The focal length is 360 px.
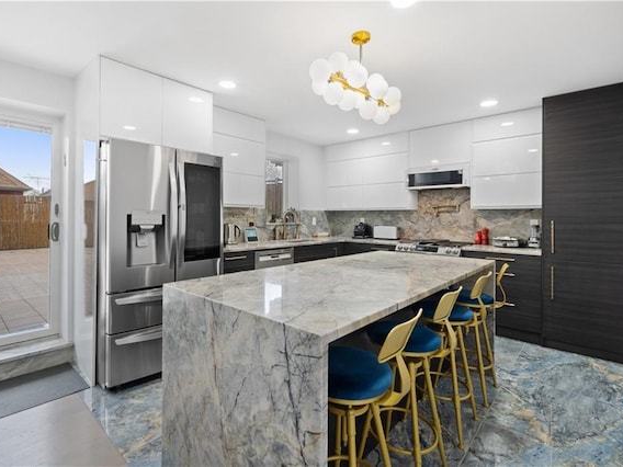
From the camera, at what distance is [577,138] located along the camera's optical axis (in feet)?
11.2

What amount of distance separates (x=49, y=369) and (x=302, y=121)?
358cm

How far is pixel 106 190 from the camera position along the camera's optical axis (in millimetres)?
2546

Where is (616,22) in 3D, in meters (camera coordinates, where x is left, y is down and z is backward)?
(-1.88, -1.30, -2.25)

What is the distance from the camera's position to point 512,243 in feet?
13.3

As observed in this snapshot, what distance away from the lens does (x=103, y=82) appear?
2598mm

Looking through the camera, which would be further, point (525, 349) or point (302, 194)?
point (302, 194)

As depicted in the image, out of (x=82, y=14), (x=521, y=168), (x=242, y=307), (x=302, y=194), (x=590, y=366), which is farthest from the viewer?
(x=302, y=194)

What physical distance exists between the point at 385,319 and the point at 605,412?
62.9 inches

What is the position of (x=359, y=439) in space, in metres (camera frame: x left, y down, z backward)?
(-0.25, 1.09, -1.89)

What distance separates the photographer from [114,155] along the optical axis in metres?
2.55

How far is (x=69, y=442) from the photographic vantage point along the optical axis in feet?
6.41

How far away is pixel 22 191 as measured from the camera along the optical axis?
9.85 feet

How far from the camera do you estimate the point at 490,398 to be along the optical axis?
2.54 meters

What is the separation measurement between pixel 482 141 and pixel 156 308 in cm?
386

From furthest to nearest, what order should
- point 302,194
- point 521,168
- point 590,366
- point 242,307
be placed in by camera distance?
point 302,194 > point 521,168 > point 590,366 > point 242,307

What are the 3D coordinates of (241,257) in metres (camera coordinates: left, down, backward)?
(0.73, 0.25, -3.72)

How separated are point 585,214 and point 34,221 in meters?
4.97

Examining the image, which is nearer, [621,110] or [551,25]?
[551,25]

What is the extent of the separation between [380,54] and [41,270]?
3398mm

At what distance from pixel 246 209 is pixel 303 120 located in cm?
136

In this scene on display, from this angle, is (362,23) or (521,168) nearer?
(362,23)

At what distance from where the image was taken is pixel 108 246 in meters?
2.55
